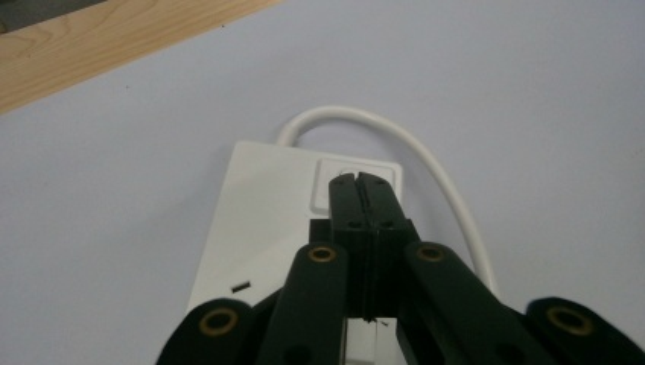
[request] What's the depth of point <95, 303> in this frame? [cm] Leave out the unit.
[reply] 15.1
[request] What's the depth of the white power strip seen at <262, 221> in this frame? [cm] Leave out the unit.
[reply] 14.7
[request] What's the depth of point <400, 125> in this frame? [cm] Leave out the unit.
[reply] 20.5
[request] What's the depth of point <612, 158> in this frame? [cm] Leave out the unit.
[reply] 20.4
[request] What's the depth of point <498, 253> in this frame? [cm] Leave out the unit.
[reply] 17.4
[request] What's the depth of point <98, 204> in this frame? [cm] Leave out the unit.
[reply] 17.1
